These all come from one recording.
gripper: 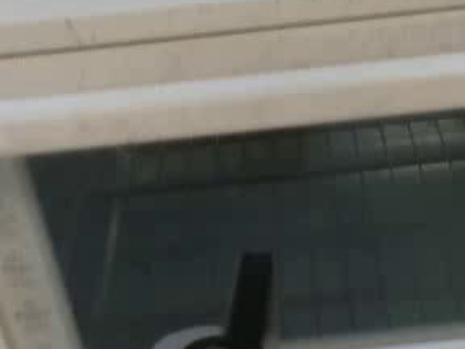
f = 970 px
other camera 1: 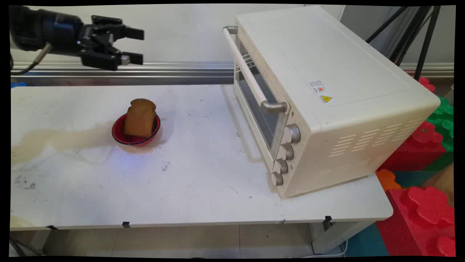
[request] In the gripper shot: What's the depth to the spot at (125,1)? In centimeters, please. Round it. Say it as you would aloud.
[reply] forty-six centimetres
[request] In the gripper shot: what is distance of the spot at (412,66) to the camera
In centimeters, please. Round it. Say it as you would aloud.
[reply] forty-two centimetres
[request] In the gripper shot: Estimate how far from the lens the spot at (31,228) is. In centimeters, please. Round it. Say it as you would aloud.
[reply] fifty-three centimetres
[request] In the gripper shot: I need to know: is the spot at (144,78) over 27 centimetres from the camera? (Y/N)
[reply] Y
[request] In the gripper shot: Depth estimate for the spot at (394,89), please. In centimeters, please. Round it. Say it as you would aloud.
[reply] forty-two centimetres
